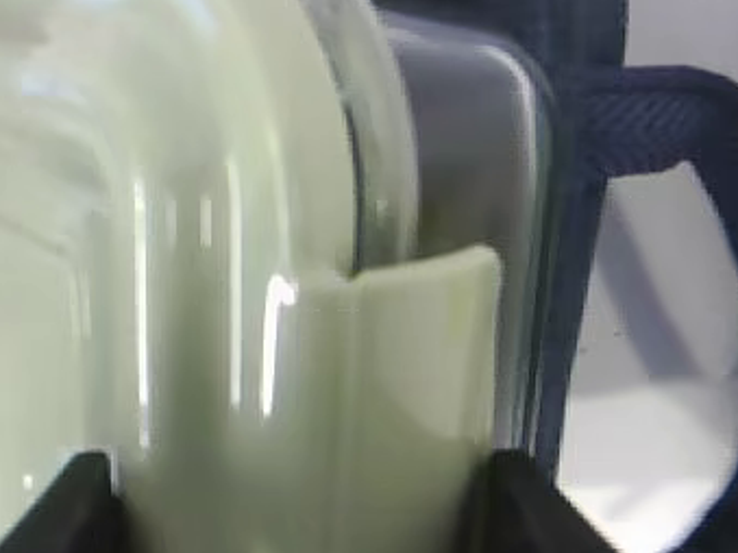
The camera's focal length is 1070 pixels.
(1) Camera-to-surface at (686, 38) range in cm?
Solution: 23 cm.
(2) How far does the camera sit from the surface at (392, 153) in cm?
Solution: 10 cm.
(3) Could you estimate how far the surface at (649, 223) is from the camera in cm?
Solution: 24 cm.
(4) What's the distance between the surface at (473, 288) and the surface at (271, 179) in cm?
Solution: 2 cm.
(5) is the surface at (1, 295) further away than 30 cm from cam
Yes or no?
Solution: No.
